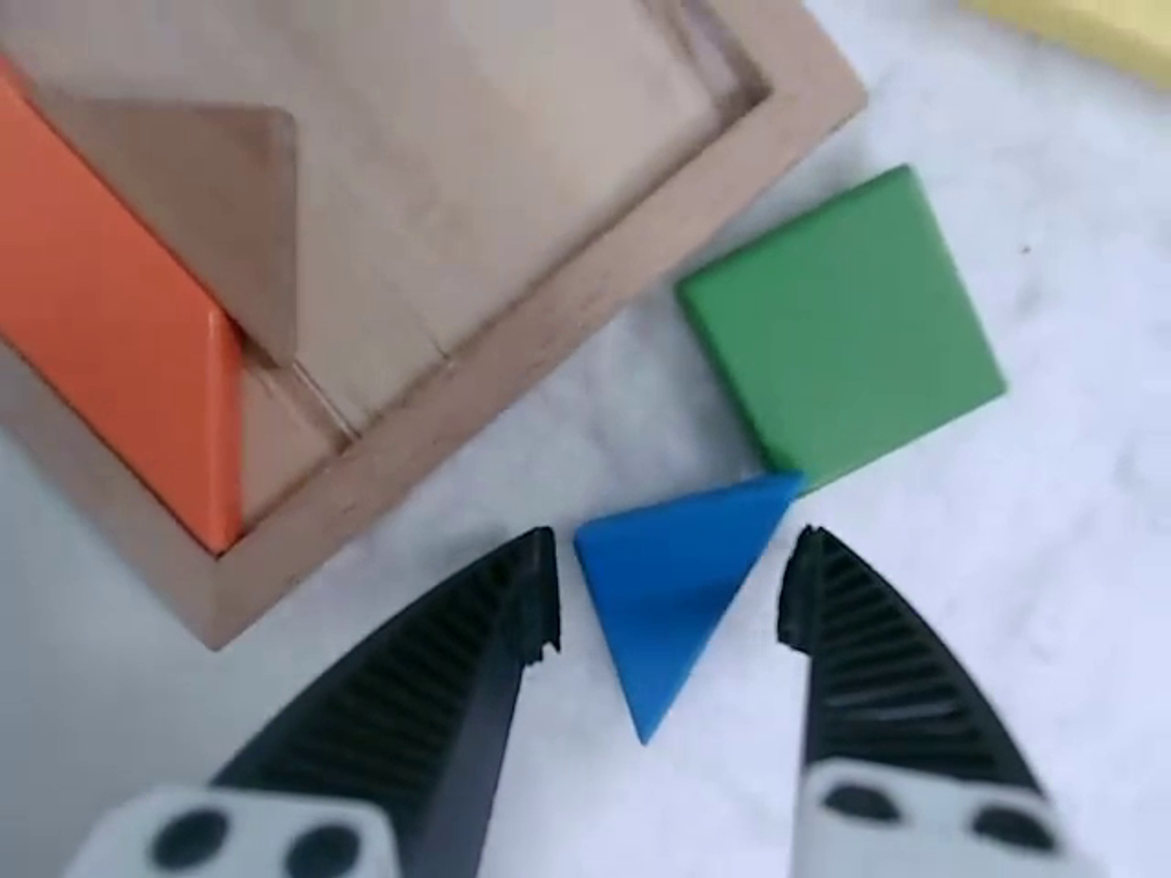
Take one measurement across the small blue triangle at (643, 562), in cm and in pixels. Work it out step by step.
True size ~ 2.5 cm
Edges: (583, 526), (726, 612)
Apparent size = sqrt((726 - 583)**2 + (612 - 526)**2) = 167 px
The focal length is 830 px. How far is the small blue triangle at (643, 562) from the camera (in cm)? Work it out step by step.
Distance = focal length * true size / apparent size = 830 * 2.5 / 167 = 12.4 cm
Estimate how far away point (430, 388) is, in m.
0.126
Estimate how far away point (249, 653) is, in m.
0.134
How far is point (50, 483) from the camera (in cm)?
13.1
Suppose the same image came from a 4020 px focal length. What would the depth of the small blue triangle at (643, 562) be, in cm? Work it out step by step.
Distance = focal length * true size / apparent size = 4020 * 2.5 / 167 = 60.2 cm
